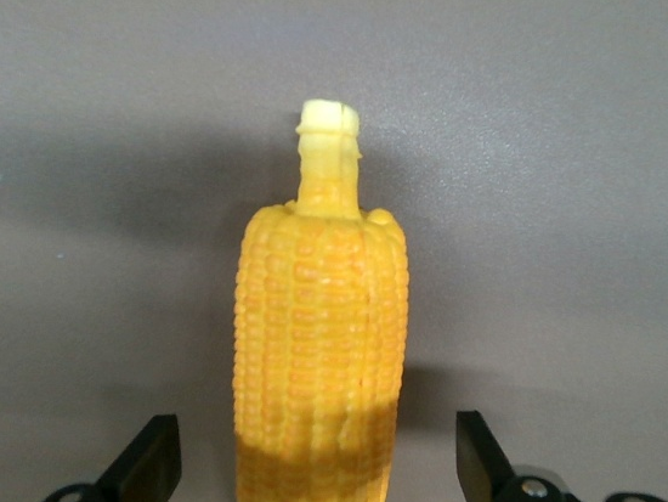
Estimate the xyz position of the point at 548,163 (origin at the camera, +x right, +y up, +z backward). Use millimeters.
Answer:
(71, 29, -152)

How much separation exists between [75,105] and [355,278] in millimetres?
109

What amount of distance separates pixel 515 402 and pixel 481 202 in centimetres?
7.4

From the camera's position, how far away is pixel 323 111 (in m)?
0.126

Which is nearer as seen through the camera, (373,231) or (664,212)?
(373,231)

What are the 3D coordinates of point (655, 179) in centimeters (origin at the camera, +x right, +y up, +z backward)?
(10.7, 2.4, -15.2)

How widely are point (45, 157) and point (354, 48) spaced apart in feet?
0.348

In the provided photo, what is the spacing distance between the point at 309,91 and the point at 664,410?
0.169 metres

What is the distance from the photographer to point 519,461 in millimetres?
171

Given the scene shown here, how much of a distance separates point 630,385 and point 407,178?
11.1cm

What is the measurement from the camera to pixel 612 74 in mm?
146

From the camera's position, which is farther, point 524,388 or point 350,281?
point 524,388

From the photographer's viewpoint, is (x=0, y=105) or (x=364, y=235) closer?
(x=364, y=235)

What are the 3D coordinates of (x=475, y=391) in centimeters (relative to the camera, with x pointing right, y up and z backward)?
(5.1, -5.0, -16.6)

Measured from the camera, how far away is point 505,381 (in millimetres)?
165

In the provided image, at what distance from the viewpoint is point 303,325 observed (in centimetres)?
11.7

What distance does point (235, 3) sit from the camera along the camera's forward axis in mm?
145

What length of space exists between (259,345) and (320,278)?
25mm

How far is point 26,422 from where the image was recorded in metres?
0.172

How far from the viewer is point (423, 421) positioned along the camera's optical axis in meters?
0.169

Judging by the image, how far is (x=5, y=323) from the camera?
16.6 centimetres
